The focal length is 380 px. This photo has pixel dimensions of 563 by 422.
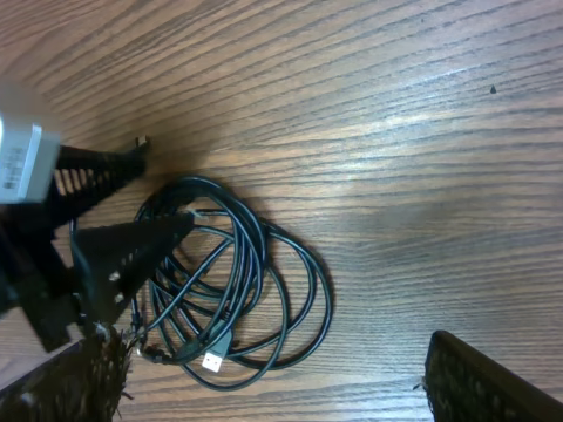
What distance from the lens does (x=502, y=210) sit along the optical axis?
0.210m

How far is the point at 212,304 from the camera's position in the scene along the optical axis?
287mm

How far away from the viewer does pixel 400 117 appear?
0.221m

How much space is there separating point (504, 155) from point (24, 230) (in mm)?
253

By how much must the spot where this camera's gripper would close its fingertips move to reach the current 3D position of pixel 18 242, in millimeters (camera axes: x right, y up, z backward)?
(-128, 19, -88)

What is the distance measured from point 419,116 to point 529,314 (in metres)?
0.128

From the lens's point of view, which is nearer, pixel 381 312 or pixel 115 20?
pixel 381 312

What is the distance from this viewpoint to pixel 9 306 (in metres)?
0.189

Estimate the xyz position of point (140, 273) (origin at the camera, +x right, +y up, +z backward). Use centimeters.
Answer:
(-8.4, -3.7, -22.6)

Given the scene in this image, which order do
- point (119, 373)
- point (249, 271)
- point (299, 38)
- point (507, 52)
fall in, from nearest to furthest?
point (119, 373), point (507, 52), point (299, 38), point (249, 271)

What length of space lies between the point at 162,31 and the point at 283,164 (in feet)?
0.426

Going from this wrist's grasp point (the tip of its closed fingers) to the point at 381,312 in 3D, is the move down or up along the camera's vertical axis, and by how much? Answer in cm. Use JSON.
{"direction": "down", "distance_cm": 3.0}

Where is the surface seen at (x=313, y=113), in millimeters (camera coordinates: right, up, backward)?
(20, 61, -239)

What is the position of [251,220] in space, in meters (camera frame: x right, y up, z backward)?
(-0.020, -0.007, -0.257)

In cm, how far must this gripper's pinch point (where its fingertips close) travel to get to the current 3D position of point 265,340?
19.0

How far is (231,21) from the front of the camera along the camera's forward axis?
248 millimetres

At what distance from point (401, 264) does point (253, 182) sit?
11.0 cm

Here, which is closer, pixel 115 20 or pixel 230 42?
pixel 230 42

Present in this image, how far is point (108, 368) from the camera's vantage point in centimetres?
8.7

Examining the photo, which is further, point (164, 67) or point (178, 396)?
point (178, 396)

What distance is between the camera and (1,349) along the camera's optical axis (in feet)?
1.264

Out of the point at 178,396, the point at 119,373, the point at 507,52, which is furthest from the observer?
the point at 178,396

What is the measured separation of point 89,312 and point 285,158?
0.145 m

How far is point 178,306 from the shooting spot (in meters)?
0.293

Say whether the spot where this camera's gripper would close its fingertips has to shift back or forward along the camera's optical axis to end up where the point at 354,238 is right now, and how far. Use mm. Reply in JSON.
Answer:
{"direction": "forward", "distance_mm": 147}

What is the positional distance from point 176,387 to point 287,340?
4.47 inches

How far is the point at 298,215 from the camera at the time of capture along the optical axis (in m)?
0.252
